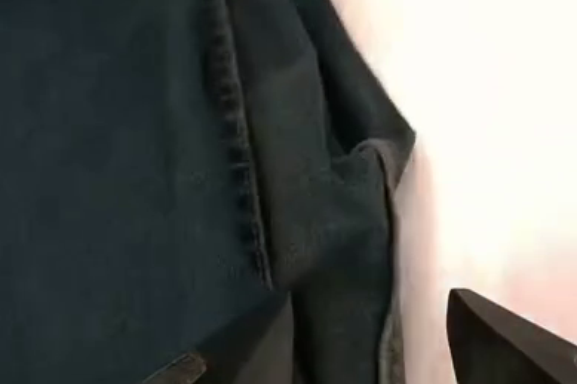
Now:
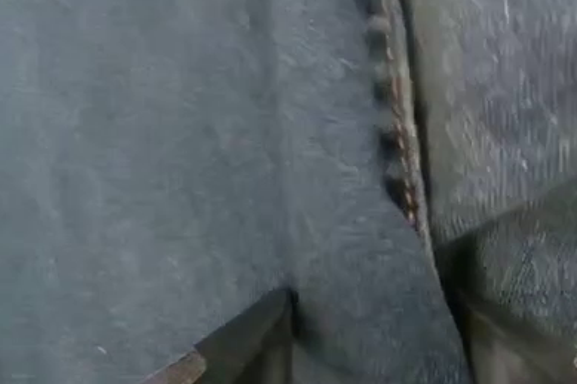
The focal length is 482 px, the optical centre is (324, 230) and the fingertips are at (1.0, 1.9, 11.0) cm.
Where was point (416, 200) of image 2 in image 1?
[263, 264]
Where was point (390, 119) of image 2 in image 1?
[247, 217]
